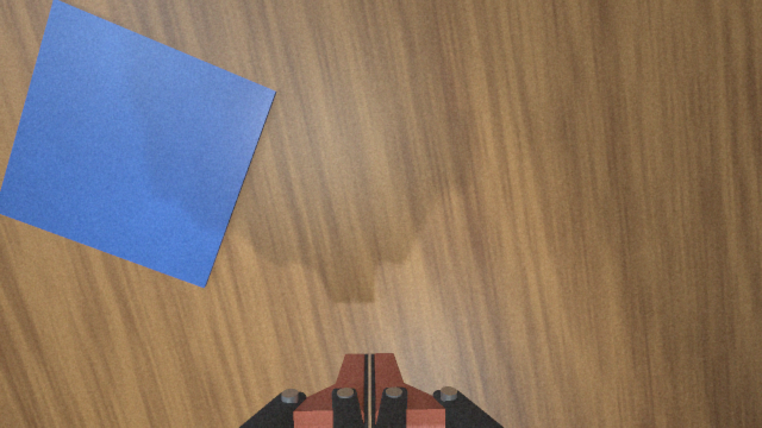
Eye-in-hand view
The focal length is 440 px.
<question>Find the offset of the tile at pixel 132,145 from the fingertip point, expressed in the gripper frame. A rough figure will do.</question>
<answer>9 cm to the left, 8 cm up and 3 cm forward</answer>
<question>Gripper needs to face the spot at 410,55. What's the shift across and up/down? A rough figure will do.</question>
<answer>2 cm to the right and 11 cm up</answer>
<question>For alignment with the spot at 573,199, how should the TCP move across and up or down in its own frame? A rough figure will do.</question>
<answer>8 cm to the right and 6 cm up</answer>
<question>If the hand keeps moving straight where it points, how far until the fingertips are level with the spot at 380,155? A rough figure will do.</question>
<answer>3 cm</answer>
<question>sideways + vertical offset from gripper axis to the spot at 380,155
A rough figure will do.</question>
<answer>0 cm to the right and 7 cm up</answer>
